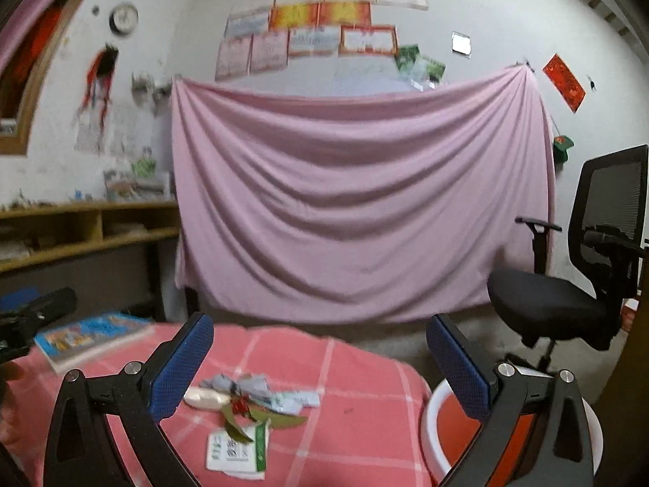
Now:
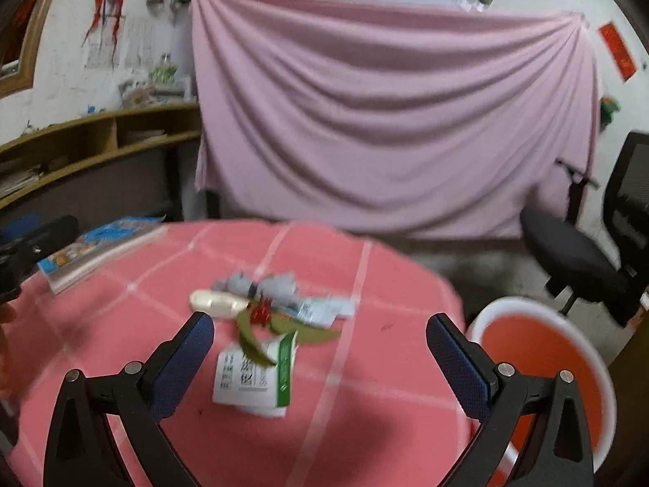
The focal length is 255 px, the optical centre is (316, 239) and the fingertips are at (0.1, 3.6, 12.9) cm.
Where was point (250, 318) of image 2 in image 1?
[232, 409]
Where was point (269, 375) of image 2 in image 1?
[249, 449]
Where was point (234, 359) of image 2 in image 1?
[221, 438]
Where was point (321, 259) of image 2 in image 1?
[290, 360]
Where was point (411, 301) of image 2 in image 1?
[371, 388]
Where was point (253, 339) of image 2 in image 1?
[235, 424]
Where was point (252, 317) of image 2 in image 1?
[234, 408]
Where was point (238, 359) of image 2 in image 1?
[224, 438]
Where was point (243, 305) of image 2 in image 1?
[226, 399]
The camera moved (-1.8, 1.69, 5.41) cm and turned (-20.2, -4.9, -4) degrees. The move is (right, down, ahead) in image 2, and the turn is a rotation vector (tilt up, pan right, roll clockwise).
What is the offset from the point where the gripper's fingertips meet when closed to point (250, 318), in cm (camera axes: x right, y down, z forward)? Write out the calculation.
In image 1: (232, 409)
Lens distortion: too large to triangulate
Depth ≈ 18.9 cm
Right of the camera ≈ -5.2 cm
Down from the camera ≈ 6.2 cm
Offset = (right, down, depth) - fingertips = (-5.2, 6.2, 18.9) - (0.1, 3.6, 12.9) = (-5.3, 2.6, 6.0) cm
Would closing now pinch that exact spot? no
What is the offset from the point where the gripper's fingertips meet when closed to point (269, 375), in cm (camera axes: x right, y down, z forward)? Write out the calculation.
In image 1: (249, 449)
Lens distortion: too large to triangulate
Depth ≈ 13.4 cm
Right of the camera ≈ -2.8 cm
Down from the camera ≈ 8.1 cm
Offset = (right, down, depth) - fingertips = (-2.8, 8.1, 13.4) - (0.1, 3.6, 12.9) = (-2.9, 4.5, 0.5) cm
Would closing now pinch that exact spot? no
